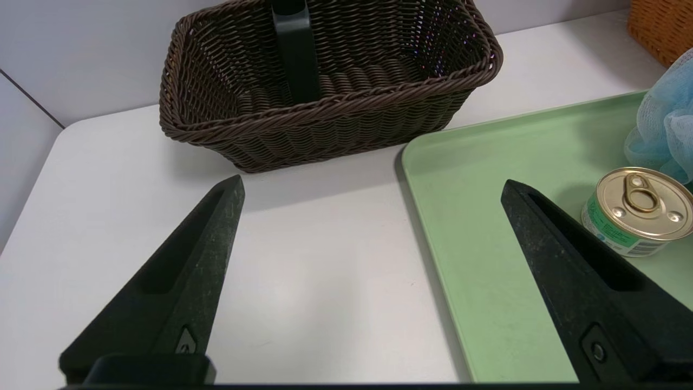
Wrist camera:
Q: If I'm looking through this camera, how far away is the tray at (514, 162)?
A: That's 34.3 cm.
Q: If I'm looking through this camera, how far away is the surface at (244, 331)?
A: That's 28.3 cm.
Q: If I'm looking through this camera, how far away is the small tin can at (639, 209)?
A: That's 26.0 cm.
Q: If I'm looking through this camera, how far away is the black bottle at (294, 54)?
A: That's 34.7 cm.
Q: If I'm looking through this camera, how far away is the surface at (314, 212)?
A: That's 34.3 cm.
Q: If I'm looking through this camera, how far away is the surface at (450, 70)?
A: That's 36.5 cm.
